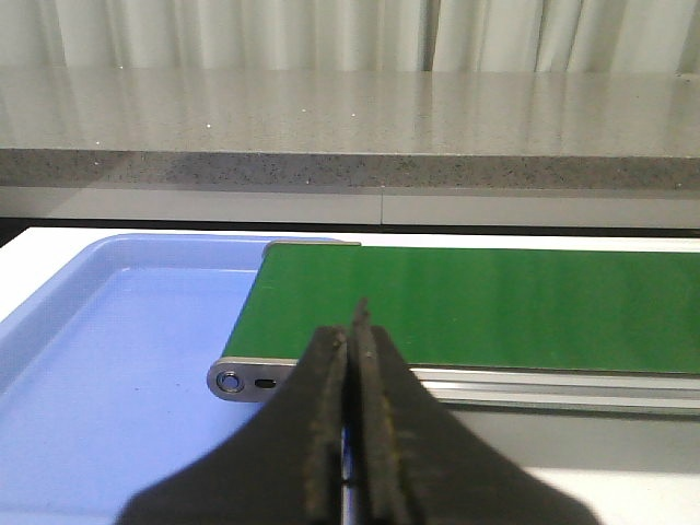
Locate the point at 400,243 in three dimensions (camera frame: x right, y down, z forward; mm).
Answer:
(56, 6, 597)

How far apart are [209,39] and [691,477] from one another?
1.115 meters

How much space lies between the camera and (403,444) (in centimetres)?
7.2

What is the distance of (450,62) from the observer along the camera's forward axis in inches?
44.63

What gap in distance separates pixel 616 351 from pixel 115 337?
14.26 inches

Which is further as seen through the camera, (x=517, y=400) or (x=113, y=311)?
(x=113, y=311)

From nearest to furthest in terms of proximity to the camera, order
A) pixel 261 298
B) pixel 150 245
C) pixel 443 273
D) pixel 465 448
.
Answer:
pixel 465 448, pixel 261 298, pixel 443 273, pixel 150 245

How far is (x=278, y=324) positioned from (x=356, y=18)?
3.014ft

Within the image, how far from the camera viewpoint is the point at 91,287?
0.483m

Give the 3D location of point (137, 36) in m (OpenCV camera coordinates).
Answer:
(-0.450, -0.425, 1.139)

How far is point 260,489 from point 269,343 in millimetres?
260

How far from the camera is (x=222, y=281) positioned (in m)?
0.514

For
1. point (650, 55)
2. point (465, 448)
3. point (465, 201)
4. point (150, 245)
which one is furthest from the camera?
point (650, 55)

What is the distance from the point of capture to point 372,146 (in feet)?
2.000

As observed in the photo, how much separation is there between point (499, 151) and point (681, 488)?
367 millimetres

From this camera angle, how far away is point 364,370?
96mm

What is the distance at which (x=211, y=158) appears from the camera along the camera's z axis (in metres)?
0.587

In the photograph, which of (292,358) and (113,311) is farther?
(113,311)

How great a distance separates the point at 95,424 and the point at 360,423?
0.316m

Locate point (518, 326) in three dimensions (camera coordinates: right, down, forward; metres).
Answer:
(0.104, 0.055, 0.334)

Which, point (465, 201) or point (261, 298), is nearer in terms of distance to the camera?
point (261, 298)

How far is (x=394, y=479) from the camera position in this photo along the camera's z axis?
0.069 m

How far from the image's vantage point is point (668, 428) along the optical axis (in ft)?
1.140
